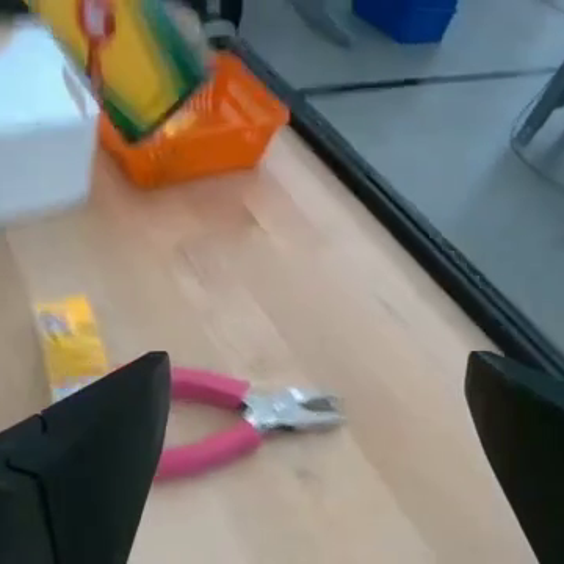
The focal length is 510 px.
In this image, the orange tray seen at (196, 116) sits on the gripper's left.
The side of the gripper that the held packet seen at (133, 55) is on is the left.
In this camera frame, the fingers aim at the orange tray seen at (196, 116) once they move up.
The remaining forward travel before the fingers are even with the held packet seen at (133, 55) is 26.9 cm.
